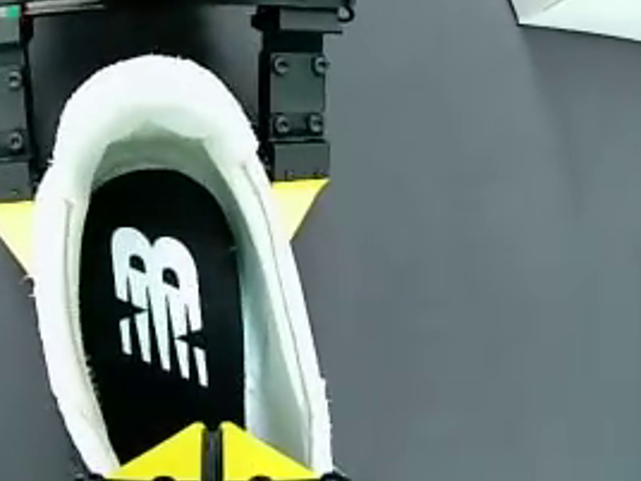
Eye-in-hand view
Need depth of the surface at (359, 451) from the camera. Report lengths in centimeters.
It's roughly 23.3 cm from the lens.
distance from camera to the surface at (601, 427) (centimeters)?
Somewhere near 29.5 cm.
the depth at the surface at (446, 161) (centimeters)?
About 25.8 cm.
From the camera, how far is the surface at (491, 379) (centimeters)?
The depth is 26.1 cm.
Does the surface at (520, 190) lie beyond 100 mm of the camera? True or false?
true
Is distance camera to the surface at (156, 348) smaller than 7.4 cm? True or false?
false
